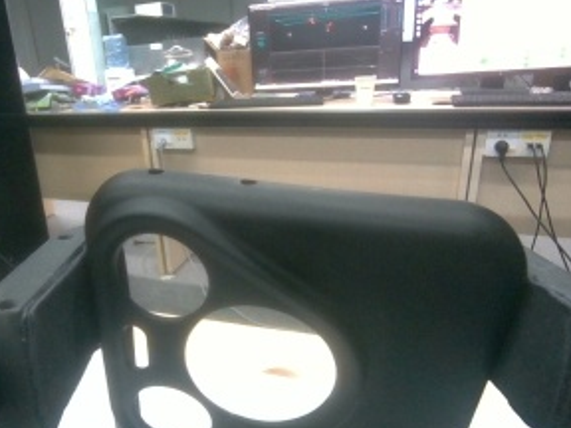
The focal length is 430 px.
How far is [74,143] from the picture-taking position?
5.730 ft

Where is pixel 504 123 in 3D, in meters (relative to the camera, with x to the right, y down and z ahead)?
(0.625, -0.260, 1.320)

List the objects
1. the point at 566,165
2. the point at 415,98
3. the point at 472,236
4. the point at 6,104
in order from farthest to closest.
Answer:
the point at 415,98
the point at 566,165
the point at 6,104
the point at 472,236

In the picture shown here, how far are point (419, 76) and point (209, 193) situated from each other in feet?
5.991

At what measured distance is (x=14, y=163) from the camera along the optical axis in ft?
4.263

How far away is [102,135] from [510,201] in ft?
5.012

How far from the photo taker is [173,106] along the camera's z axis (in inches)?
67.00

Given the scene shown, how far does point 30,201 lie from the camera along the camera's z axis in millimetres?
1339

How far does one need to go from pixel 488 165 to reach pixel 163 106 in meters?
1.193

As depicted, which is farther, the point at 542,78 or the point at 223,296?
the point at 542,78

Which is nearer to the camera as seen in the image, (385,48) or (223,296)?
(223,296)

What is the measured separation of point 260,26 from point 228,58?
185mm

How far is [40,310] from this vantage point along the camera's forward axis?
68 mm

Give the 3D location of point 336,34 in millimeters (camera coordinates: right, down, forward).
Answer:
(196, -717, 1759)

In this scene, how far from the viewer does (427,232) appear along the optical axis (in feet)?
0.254

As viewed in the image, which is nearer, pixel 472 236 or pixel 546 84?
pixel 472 236

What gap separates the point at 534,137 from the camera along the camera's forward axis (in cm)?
139.9

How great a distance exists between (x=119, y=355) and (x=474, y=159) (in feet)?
5.035

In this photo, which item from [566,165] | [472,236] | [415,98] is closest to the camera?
[472,236]

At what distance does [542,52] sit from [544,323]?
74.44 inches

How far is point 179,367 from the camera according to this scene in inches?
3.41

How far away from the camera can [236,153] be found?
5.409 feet

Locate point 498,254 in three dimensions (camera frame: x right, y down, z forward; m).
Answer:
(0.036, 0.007, 0.078)
